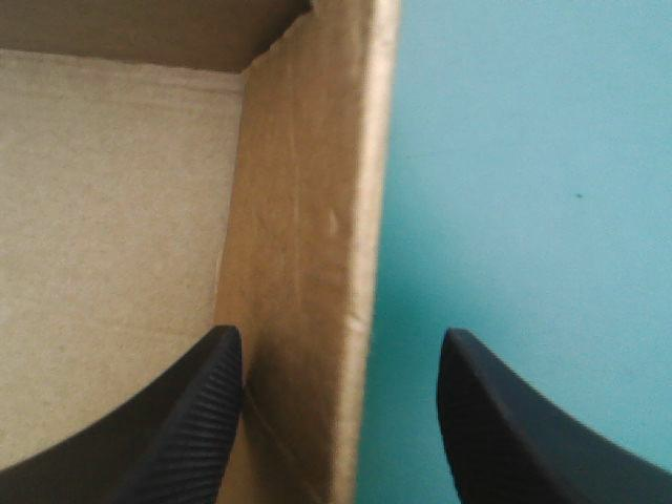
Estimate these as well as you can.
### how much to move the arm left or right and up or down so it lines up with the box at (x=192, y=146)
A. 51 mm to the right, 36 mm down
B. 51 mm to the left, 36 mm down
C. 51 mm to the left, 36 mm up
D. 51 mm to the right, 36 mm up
C

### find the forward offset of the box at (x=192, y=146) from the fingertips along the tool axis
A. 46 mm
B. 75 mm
B

